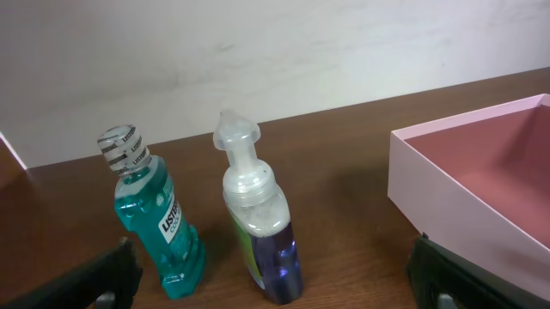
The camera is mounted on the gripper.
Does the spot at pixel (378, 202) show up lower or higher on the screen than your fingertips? Higher
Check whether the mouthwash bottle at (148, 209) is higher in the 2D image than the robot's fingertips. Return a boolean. True
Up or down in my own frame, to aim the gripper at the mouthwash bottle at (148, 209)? Down
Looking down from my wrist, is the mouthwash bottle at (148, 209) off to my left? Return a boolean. True
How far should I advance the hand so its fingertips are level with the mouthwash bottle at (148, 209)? 11.6 centimetres
